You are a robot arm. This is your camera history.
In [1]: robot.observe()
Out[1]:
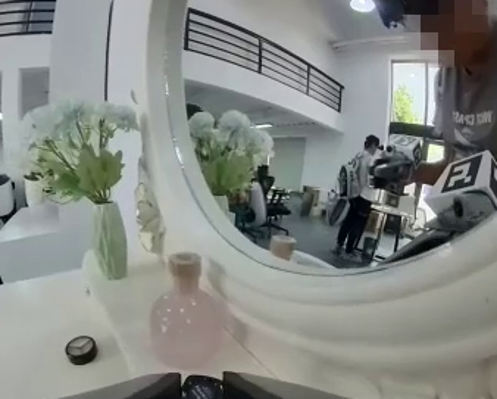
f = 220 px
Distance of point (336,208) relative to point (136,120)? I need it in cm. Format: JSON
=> {"result_cm": 397.4}
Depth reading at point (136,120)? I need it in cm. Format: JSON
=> {"result_cm": 32.8}
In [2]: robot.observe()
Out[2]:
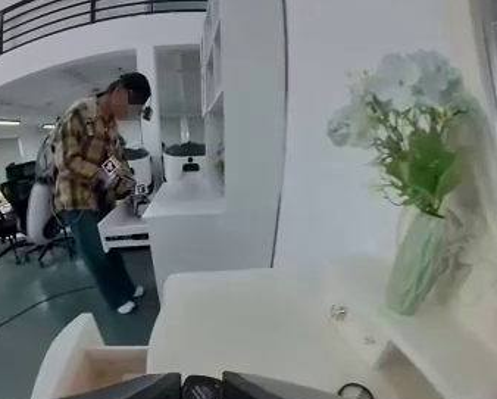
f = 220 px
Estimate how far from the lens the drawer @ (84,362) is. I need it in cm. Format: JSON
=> {"result_cm": 25.9}
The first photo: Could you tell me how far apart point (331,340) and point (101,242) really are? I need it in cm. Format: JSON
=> {"result_cm": 33.9}
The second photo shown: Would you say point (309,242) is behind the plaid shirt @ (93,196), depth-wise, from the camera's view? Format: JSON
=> {"result": false}
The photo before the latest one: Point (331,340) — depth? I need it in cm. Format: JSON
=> {"result_cm": 12.6}
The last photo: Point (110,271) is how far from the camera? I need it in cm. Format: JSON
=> {"result_cm": 115.1}
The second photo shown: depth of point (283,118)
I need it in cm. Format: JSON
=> {"result_cm": 96.0}
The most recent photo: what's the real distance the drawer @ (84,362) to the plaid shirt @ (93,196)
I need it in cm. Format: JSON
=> {"result_cm": 101.4}
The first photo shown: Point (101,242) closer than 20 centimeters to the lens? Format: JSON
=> {"result": false}
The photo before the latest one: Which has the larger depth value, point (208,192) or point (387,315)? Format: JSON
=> {"result": "point (208,192)"}
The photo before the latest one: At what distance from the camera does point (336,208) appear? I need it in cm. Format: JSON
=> {"result_cm": 391.6}
